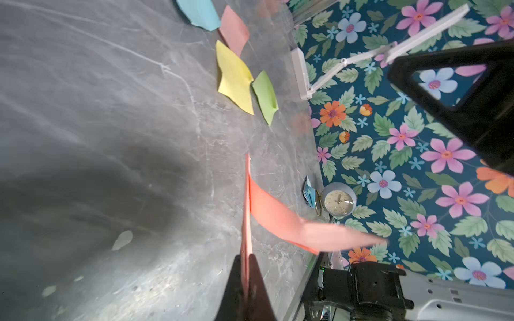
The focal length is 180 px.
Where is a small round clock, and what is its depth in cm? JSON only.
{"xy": [338, 194], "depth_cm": 48.7}
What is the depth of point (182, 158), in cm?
16.6
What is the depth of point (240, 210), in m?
0.221
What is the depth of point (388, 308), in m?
0.291
